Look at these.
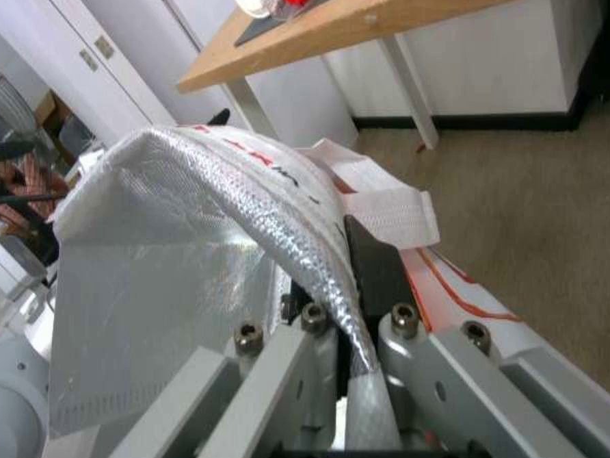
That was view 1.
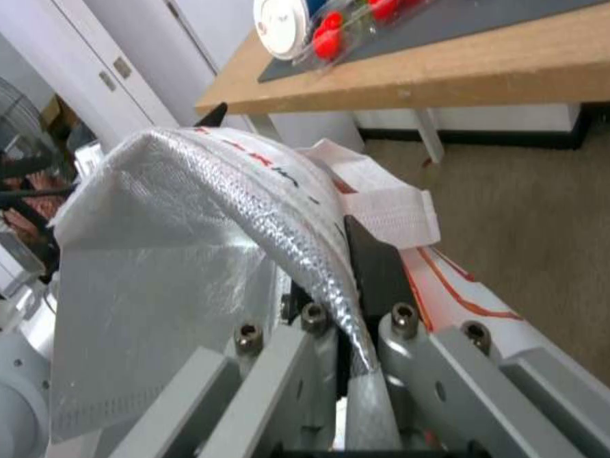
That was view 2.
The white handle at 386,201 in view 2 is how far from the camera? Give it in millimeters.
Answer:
171
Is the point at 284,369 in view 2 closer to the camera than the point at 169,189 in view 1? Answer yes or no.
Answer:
Yes.
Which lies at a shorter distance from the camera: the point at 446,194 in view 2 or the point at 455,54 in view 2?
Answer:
point at 455,54 in view 2
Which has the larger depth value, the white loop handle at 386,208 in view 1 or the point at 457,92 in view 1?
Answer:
point at 457,92 in view 1
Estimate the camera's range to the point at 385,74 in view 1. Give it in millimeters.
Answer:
1278
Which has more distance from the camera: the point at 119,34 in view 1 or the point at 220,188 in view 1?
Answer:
point at 119,34 in view 1
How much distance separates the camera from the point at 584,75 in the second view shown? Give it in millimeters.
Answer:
164
